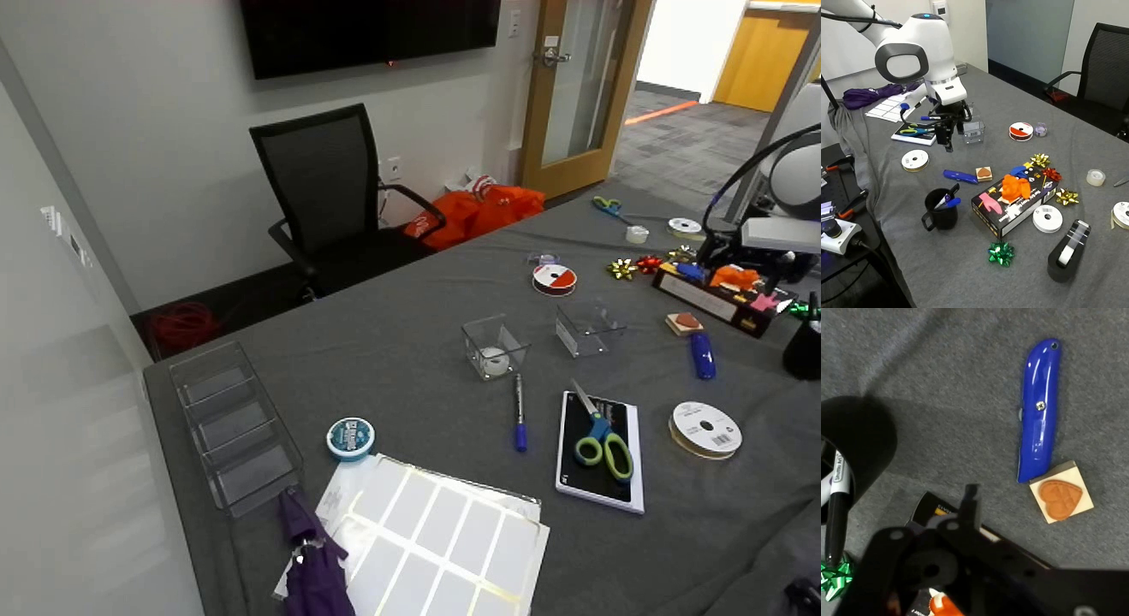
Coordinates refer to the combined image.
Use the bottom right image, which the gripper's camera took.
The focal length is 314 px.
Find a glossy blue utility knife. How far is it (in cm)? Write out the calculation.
Position in the image: (1039, 419)
Endpoints: (1035, 478), (1043, 340)
Apparent size = √((1043 - 1035)² + (478 - 340)²) = 138 px
True size ≈ 13.4 cm
Distance from the camera = focal length × true size / apparent size = 314 × 13.4 / 138 = 30.5 cm
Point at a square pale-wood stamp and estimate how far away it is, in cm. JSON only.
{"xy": [1061, 500], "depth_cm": 32.4}
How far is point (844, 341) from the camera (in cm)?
28.6
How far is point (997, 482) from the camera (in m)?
0.343
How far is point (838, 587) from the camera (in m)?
0.376
